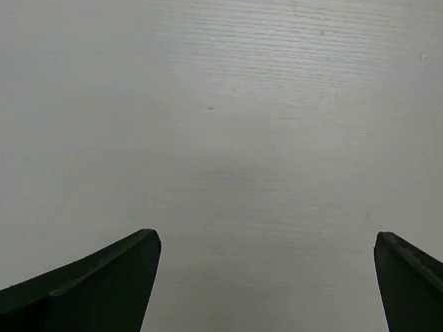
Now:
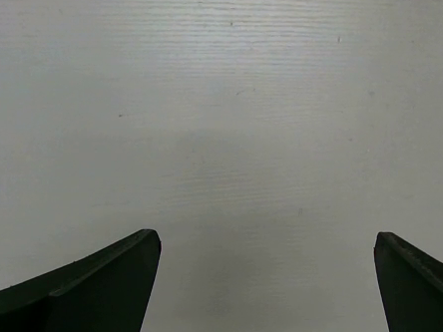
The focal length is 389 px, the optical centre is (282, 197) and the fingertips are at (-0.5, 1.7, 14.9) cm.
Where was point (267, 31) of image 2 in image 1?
[355, 42]
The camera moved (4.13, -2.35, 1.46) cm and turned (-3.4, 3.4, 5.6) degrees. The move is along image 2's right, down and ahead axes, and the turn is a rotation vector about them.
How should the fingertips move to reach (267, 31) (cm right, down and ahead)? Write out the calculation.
Match in image 1: (355, 42)
Lens distortion: small
With the camera's turn undone = (355, 42) rotated by (3.4, -3.4, -5.6) degrees = (316, 11)
Shift in x = 316 − 267 = 49 px
Pixels from centre = 316 − 282 = 34 px
Depth = (focal length × move right − pixels from centre × move ahead) / shift = (389 × 4.13 − 34 × 1.46) / 49 = (1606.57 − 49.64) / 49 = 1556.93 / 49 = 31.8 cm
Right of the camera ≈ -1.2 cm
Down from the camera ≈ -13.8 cm
Offset = (right, down, depth) − fingertips = (-1.2, -13.8, 31.8) − (-0.5, 1.7, 14.9) = (-0.7, -15.5, 16.9) cm
Would the fingertips close on that exact spot? no
